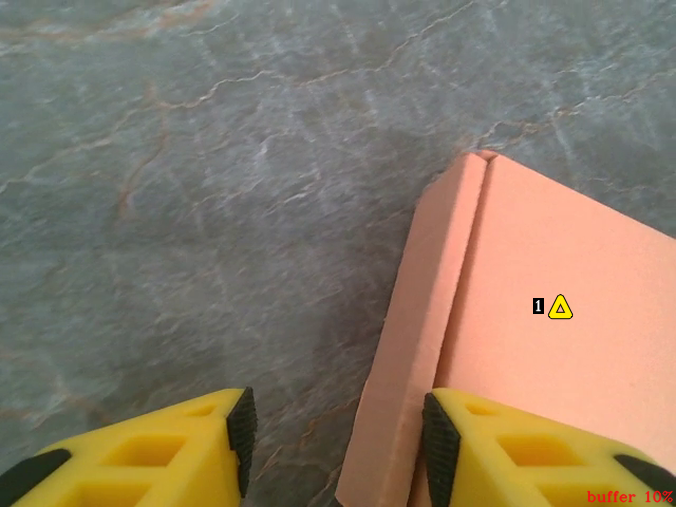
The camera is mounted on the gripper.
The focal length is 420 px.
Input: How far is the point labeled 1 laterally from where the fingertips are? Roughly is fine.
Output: Right 69 millimetres
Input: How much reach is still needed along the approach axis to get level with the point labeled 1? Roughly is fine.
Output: Approx. 41 millimetres
